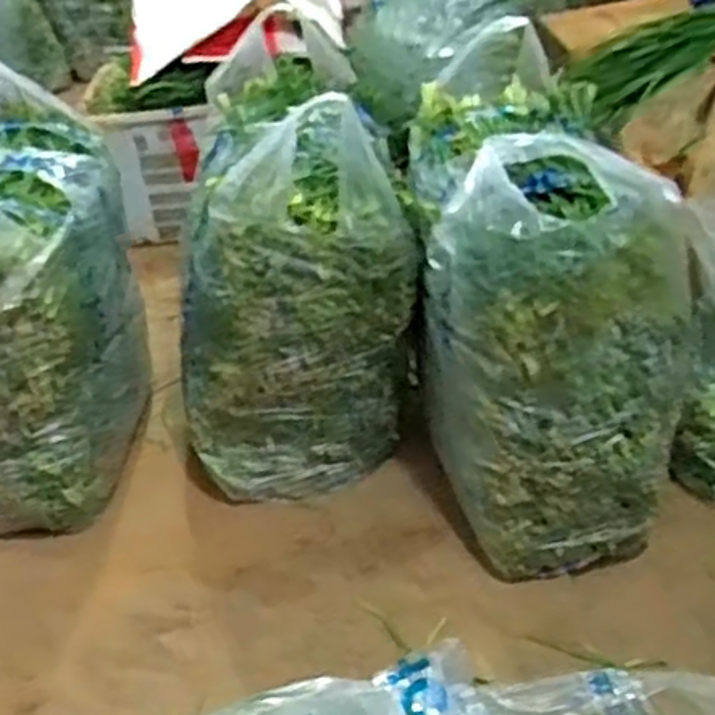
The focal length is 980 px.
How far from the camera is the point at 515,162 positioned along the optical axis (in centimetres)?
132.1

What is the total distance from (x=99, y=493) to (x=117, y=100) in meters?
1.185

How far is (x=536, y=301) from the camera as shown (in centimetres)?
124.6

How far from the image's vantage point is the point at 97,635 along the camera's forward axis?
4.711ft

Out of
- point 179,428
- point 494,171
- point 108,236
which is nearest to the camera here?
point 494,171

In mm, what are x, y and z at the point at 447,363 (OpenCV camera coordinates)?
(131, 13, 1427)

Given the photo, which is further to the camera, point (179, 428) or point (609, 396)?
point (179, 428)

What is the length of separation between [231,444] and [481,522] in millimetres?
470

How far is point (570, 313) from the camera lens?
126.0cm

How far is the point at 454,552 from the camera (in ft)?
4.848

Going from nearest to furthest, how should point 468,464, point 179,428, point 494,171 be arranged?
point 494,171 < point 468,464 < point 179,428

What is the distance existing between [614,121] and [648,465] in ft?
2.015

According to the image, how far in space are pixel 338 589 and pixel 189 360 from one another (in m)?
0.463

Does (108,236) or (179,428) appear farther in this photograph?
(179,428)

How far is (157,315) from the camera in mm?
2397

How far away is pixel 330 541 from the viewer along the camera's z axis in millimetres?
1514

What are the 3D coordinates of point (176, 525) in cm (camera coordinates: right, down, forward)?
(-30.9, 28.8, 164.0)

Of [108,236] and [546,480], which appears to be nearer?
[546,480]

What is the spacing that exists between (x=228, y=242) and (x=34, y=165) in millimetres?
387

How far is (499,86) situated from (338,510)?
0.692 metres

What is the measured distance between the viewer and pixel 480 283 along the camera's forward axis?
4.111ft

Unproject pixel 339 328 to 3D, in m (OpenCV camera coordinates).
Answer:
(-0.028, -0.041, 1.547)

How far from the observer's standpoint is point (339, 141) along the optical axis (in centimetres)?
140.3
